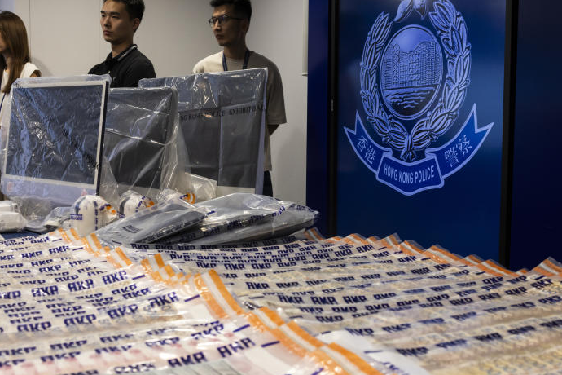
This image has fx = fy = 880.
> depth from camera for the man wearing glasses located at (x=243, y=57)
About 4.40 meters.
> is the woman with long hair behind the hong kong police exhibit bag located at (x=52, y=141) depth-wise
Yes.
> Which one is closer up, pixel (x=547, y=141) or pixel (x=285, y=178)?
Pixel (x=547, y=141).
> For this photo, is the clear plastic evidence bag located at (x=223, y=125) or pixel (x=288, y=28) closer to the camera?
The clear plastic evidence bag located at (x=223, y=125).
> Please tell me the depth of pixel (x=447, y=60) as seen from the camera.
About 3.96 meters.
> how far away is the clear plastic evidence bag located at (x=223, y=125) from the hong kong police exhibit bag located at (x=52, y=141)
About 0.67 meters.
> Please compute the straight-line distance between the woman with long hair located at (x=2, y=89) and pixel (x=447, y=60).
About 2.19 meters.
